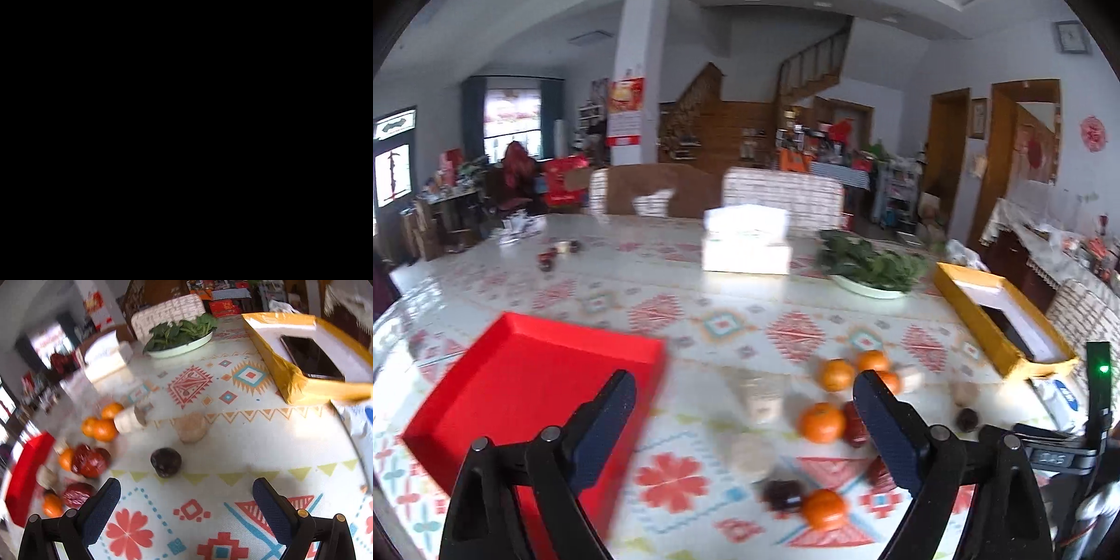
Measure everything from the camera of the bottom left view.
**Question:** Say the depth of the yellow box located at [304, 384]. Measure in mm.
**Answer:** roughly 113mm

**Question:** How wide must the gripper open to fit around the dark purple fruit located at [166, 462] (mm)?
**Answer:** roughly 25mm

**Question:** Which of these two is further from the camera: the black phone located at [312, 358], the dark purple fruit located at [166, 462]?
**Answer:** the black phone

